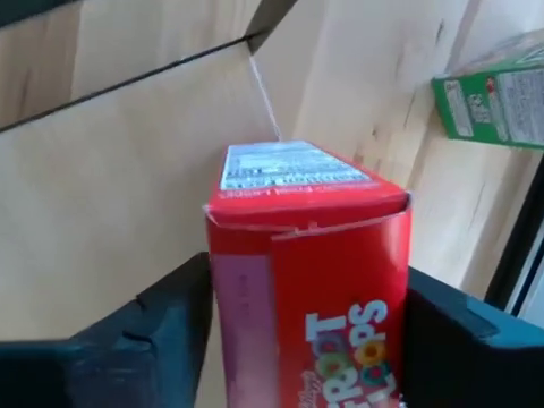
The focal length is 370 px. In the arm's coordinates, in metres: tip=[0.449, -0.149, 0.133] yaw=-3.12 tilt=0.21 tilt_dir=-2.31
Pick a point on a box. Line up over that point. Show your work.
Box: pixel (307, 219)
Where the gripper would land: (297, 268)
Offset right in the picture: about -0.006 m (as if seen from straight overhead; perspective puts the point's pixel right of the landing spot)
Offset up in the picture: about 0.023 m
Picture right, in the arm's axes = (cos(yaw), sin(yaw)) = (cos(-3.12), sin(-3.12)) = (-1.000, -0.022)
Picture up, in the arm's axes = (-sin(yaw), cos(yaw)) = (0.022, -1.000)
Move = offset right * picture right + offset up * picture up = -0.006 * (-1.000, -0.022) + 0.023 * (0.022, -1.000) = (0.007, -0.023) m
New position = tip + move = (0.449, -0.149) + (0.007, -0.023) = (0.456, -0.172) m
Distance to move = sqrt(0.007^2 + (-0.023)^2) = 0.024 m
Lined up before moving (within 0.02 m)? 0.024 >= 0.02, so no
